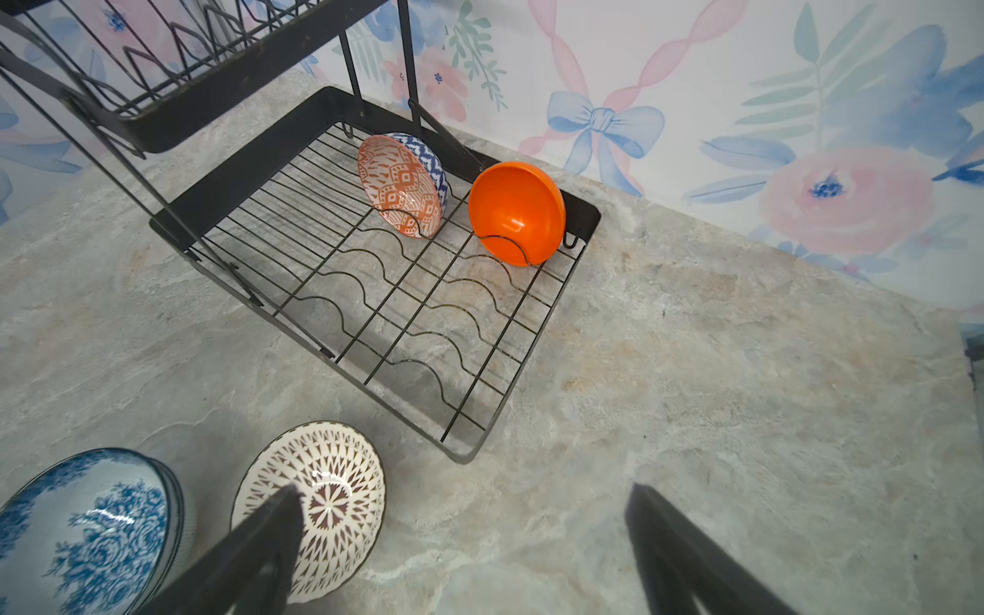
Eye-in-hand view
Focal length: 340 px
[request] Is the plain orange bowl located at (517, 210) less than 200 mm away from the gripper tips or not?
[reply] no
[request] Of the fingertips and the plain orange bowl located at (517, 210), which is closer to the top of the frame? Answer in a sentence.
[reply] The plain orange bowl located at (517, 210) is closer to the top edge than the fingertips.
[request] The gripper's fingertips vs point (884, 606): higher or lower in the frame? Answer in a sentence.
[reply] The gripper's fingertips are higher in the frame.
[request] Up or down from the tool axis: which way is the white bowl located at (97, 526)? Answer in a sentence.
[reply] It's down in the gripper's frame.
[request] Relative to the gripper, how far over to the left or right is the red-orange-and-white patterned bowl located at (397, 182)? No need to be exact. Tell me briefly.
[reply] Just about 82 mm to the left.
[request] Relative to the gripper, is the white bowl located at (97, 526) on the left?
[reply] yes
